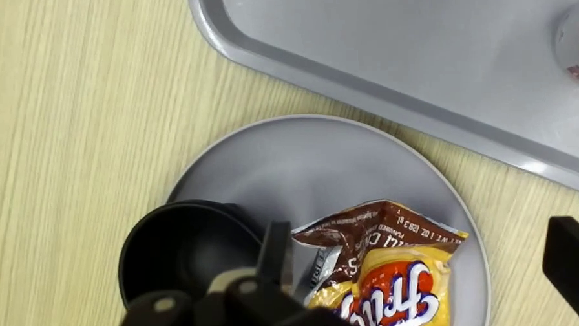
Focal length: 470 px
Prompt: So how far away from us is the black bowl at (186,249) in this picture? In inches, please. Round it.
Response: 15 inches

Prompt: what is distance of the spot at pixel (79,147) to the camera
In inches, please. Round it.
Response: 16 inches

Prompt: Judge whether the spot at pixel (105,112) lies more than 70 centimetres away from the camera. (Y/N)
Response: N

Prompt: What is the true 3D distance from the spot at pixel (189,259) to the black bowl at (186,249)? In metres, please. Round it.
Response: 0.01 metres

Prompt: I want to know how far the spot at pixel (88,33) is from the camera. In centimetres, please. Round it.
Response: 40 centimetres

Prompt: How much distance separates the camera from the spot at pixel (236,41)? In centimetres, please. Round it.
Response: 35 centimetres

